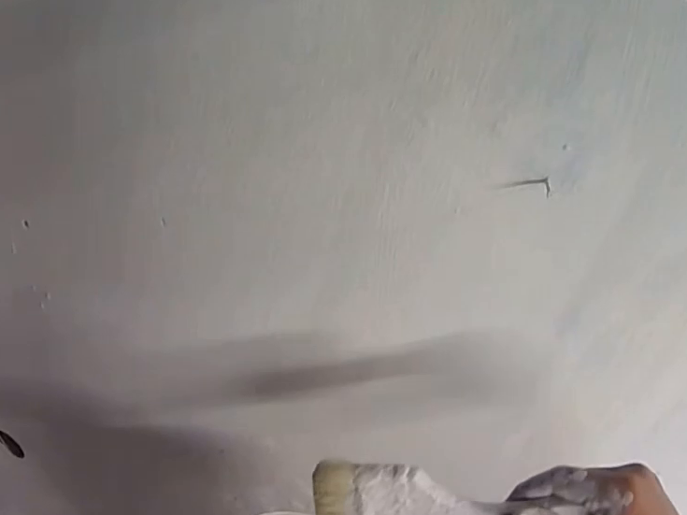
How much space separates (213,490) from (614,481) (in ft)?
1.784

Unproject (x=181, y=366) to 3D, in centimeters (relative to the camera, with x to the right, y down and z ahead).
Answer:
(-16.9, 11.6, 58.2)

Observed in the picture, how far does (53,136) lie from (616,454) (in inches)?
23.95

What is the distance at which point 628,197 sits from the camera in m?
0.371

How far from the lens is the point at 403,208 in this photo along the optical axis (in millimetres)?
425

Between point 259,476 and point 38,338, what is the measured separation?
1.057ft

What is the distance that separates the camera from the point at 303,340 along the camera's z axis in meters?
0.513

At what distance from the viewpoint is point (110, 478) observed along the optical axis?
0.763m

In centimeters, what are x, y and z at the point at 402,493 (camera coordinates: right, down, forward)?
(3.5, 14.0, 32.1)

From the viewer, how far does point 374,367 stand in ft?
1.665

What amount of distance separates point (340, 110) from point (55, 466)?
76.8 cm

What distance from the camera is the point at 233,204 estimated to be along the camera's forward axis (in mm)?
465

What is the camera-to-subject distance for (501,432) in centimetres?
50.2

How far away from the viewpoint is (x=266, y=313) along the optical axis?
509mm

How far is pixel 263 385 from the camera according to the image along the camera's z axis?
561mm

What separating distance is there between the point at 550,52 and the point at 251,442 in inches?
19.36

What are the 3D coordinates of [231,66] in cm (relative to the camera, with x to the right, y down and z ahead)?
(-8.2, -14.0, 40.2)

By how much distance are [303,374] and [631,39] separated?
398 mm
